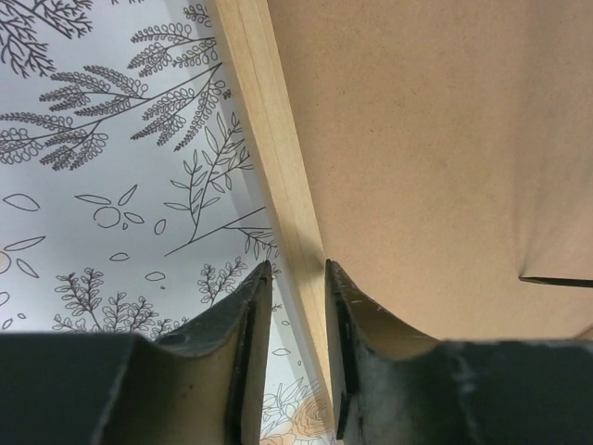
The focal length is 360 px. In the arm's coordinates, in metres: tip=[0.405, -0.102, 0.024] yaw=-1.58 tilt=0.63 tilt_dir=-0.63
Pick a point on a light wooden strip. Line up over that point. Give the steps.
Light wooden strip: at (242, 20)
Going straight down, the gripper lands at: (291, 265)
Gap right in the picture ≈ -0.017 m
Gap up in the picture ≈ 0.090 m
Picture right, in the arm's axes = (cos(yaw), sin(yaw)) = (cos(-1.58), sin(-1.58)) = (-0.009, -1.000)
Picture up, in the arm's axes = (-sin(yaw), cos(yaw)) = (1.000, -0.009)
Move = gap right · picture right + gap up · picture up = -0.017 · (-0.009, -1.000) + 0.090 · (1.000, -0.009) = (0.090, 0.016) m
New position = tip + move = (0.405, -0.102) + (0.090, 0.016) = (0.495, -0.086) m
Length of the move = √(0.090² + 0.016²) = 0.091 m
Already lined up (within 0.02 m)? 0.091 ≥ 0.02, so no
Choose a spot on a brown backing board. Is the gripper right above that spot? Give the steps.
Brown backing board: at (443, 113)
Going straight down, the gripper lands at: (291, 265)
Gap right in the picture ≈ 0.073 m
Gap up in the picture ≈ 0.060 m
Picture right, in the arm's axes = (cos(yaw), sin(yaw)) = (cos(-1.58), sin(-1.58)) = (-0.009, -1.000)
Picture up, in the arm's axes = (-sin(yaw), cos(yaw)) = (1.000, -0.009)
Move = gap right · picture right + gap up · picture up = 0.073 · (-0.009, -1.000) + 0.060 · (1.000, -0.009) = (0.059, -0.074) m
New position = tip + move = (0.405, -0.102) + (0.059, -0.074) = (0.464, -0.176) m
Length of the move = √(0.059² + (-0.074)²) = 0.095 m
Lined up (within 0.02 m)? 0.095 ≥ 0.02, so no
